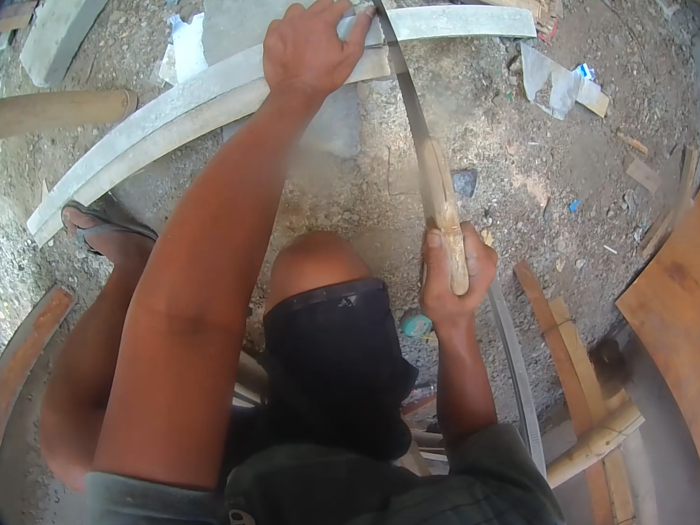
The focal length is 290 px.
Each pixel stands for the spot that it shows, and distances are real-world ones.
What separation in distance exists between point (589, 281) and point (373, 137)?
843 millimetres

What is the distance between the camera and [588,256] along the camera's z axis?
0.669 metres

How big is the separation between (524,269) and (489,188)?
23.7cm

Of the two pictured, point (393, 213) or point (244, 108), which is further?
point (393, 213)

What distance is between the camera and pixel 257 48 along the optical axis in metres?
0.255

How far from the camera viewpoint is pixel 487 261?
0.242 meters

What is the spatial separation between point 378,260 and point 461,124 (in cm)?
31.0

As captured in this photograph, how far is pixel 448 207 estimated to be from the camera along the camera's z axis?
0.763ft

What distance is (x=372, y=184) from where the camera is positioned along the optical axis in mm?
504

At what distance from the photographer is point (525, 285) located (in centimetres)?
60.3

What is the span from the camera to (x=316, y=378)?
339mm

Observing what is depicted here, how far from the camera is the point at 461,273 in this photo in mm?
246

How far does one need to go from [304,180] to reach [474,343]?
37.6 cm

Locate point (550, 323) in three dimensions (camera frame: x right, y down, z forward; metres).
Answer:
(0.428, 0.132, 0.511)

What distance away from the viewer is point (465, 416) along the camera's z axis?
0.320 meters

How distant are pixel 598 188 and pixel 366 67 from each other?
2.313ft

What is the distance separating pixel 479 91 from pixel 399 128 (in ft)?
0.560

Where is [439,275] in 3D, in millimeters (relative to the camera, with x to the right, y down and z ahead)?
(78, 11, 246)

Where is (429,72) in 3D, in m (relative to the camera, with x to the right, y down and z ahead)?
(0.128, -0.320, 0.402)
